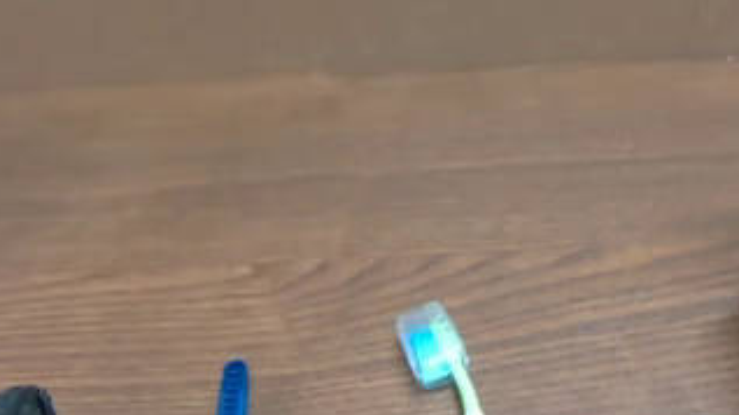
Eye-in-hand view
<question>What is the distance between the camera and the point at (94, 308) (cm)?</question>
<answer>About 39.1cm.</answer>
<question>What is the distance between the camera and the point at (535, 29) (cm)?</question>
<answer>About 58.6cm.</answer>
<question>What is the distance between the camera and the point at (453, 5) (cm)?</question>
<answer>About 57.7cm.</answer>
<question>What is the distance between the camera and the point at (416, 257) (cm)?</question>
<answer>About 40.3cm.</answer>
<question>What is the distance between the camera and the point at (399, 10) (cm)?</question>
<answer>About 58.2cm.</answer>
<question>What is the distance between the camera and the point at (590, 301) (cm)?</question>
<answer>About 36.2cm.</answer>
